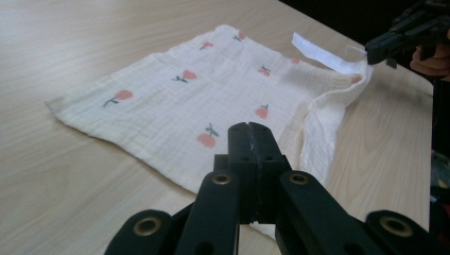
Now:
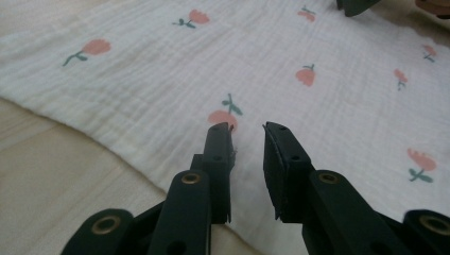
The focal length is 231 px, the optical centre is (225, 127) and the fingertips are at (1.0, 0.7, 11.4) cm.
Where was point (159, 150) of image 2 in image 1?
[166, 156]
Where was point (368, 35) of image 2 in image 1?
[308, 85]
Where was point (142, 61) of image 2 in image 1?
[153, 103]
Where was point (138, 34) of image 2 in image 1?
[150, 86]
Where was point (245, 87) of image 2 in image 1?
[221, 119]
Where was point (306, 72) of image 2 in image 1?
[262, 110]
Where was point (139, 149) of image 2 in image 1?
[154, 156]
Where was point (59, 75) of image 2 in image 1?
[101, 112]
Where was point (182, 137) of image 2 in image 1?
[180, 149]
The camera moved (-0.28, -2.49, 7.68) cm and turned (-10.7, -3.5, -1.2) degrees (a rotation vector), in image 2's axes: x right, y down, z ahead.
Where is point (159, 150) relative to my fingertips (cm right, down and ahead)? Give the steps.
Match in image 1: (166, 156)
Lens distortion: small
With the camera's turn undone = (166, 156) rotated by (10.7, 3.5, 1.2) degrees = (181, 112)
Parallax in y = 112 - 150 = -38 px
Pixels from centre = 112 - 127 = -15 px
Depth = (focal length · move down - pixels from centre · move ahead) / parallax = (231 · (-2.49) - (-15) · 7.68) / (-38) = (-575.19 - (-115.2)) / (-38) = -459.99 / (-38) = 12.1 cm
Right of the camera = (x - centre x) · depth / focal length = (159 - 225) · 12.1 / 231 = -3.5 cm
Down from the camera = (y - centre y) · depth / focal length = (150 - 127) · 12.1 / 231 = 1.2 cm
Offset = (right, down, depth) - fingertips = (-3.5, 1.2, 12.1) - (1.0, 0.7, 11.4) = (-4.5, 0.5, 0.7) cm
Is that point where the fingertips would close? maybe
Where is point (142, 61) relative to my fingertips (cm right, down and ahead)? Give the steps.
Match in image 1: (153, 103)
Lens distortion: small
With the camera's turn undone = (153, 103) rotated by (10.7, 3.5, 1.2) degrees = (167, 57)
Parallax in x = 167 - 142 = 25 px
Pixels from centre = 167 - 225 = -58 px
Depth = (focal length · move right - pixels from centre · move ahead) / parallax = (231 · (-0.28) - (-58) · 7.68) / 25 = (-64.68 - (-445.44)) / 25 = 380.76 / 25 = 15.2 cm
Right of the camera = (x - centre x) · depth / focal length = (142 - 225) · 15.2 / 231 = -5.5 cm
Down from the camera = (y - centre y) · depth / focal length = (61 - 127) · 15.2 / 231 = -4.3 cm
Offset = (right, down, depth) - fingertips = (-5.5, -4.3, 15.2) - (1.0, 0.7, 11.4) = (-6.5, -5.0, 3.8) cm
Is that point where the fingertips would close? no
